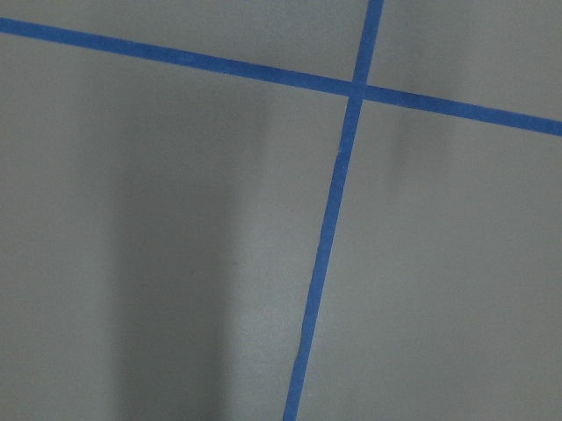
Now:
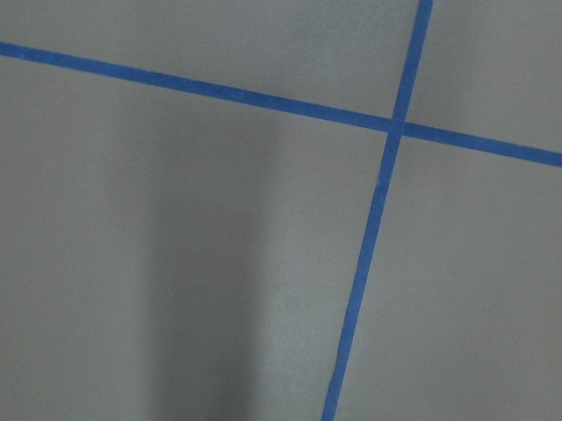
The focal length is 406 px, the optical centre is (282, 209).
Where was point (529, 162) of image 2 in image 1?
[497, 126]
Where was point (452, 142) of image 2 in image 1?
[416, 106]
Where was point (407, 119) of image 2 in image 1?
[368, 82]
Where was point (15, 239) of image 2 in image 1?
out of view
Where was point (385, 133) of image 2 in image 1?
[346, 98]
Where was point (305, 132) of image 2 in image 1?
[261, 98]
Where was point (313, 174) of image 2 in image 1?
[271, 143]
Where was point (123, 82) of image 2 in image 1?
[63, 46]
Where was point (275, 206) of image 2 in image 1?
[232, 178]
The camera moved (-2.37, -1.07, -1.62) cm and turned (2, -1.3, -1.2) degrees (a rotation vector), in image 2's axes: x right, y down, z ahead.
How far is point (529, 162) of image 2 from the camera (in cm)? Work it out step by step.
Match in image 1: (497, 126)
Lens distortion: small
Corrected for the turn = (497, 126) rotated by (-2, 1.3, 1.2) degrees = (509, 144)
Parallax in x = 509 - 529 = -20 px
Pixels from centre = 509 - 282 = 227 px
Depth = (focal length · move right - pixels from centre · move ahead) / parallax = (406 · (-2.37) - 227 · (-1.62)) / (-20) = (-962.22 - (-367.74)) / (-20) = -594.48 / (-20) = 29.7 cm
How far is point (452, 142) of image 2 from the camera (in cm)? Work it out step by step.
Match in image 1: (416, 106)
Lens distortion: small
Corrected for the turn = (416, 106) rotated by (-2, 1.3, 1.2) degrees = (427, 123)
Parallax in x = 427 - 452 = -25 px
Pixels from centre = 427 - 282 = 145 px
Depth = (focal length · move right - pixels from centre · move ahead) / parallax = (406 · (-2.37) - 145 · (-1.62)) / (-25) = (-962.22 - (-234.9)) / (-25) = -727.32 / (-25) = 29.1 cm
